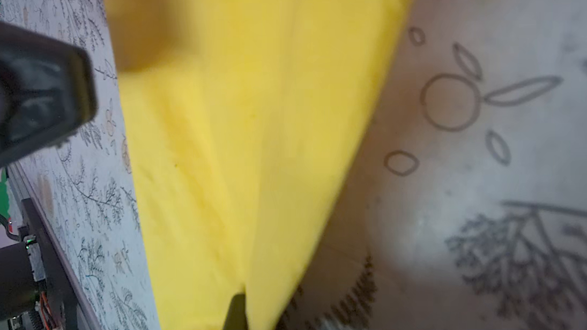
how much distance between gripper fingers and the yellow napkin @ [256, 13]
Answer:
7.2 centimeters
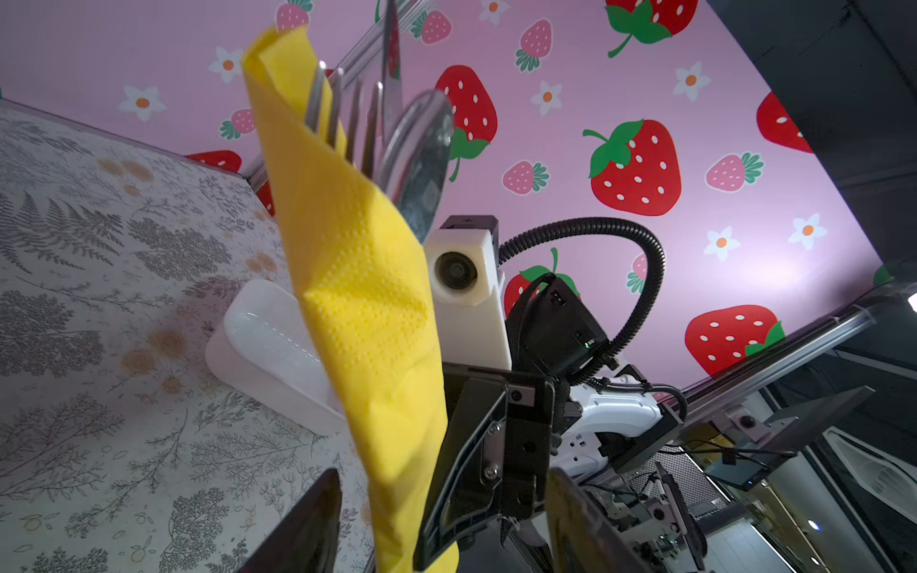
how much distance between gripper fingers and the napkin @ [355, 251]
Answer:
6.8 centimeters
